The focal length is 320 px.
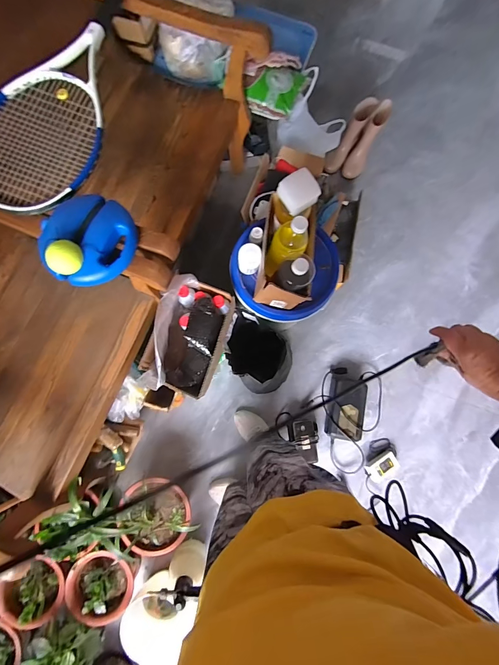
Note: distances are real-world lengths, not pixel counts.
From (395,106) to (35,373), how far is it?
1.76 m

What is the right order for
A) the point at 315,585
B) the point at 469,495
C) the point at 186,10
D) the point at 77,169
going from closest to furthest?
the point at 315,585
the point at 77,169
the point at 186,10
the point at 469,495

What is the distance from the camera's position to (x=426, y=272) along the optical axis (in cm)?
131.9

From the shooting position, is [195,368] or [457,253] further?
[457,253]

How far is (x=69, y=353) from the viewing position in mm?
890

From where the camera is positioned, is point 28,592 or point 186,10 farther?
point 28,592

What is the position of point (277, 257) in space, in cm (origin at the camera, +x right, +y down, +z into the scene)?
(6.7, -18.1, 76.4)

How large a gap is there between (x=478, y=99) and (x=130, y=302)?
5.571 ft

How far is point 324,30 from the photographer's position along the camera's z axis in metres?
1.50

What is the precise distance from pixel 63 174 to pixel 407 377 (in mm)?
1269

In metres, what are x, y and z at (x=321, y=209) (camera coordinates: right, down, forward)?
(0.259, -0.440, 1.142)

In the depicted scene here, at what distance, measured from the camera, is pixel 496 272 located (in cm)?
133.6

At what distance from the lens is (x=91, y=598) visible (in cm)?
96.6

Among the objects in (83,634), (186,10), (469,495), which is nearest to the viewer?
(186,10)

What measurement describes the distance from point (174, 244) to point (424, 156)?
1.24 m

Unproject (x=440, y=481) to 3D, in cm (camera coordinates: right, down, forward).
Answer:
(70.5, 55.3, 117.9)

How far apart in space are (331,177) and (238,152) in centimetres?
43.1

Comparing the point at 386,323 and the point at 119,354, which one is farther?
the point at 386,323

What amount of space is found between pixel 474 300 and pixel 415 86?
37.48 inches

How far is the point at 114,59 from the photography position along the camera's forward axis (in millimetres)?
966

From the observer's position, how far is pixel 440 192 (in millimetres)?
1336

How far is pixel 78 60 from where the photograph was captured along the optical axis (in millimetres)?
736

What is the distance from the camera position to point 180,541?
1.03m
